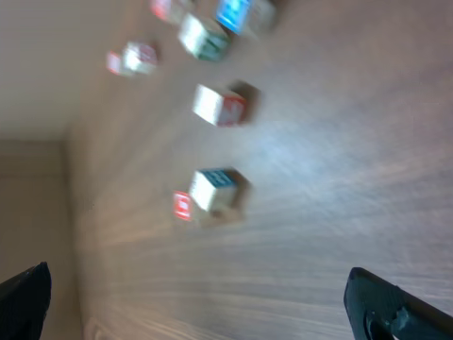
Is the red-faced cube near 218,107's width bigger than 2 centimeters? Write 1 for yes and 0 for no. 1
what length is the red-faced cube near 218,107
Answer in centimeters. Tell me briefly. It measures roughly 4.9 centimeters.
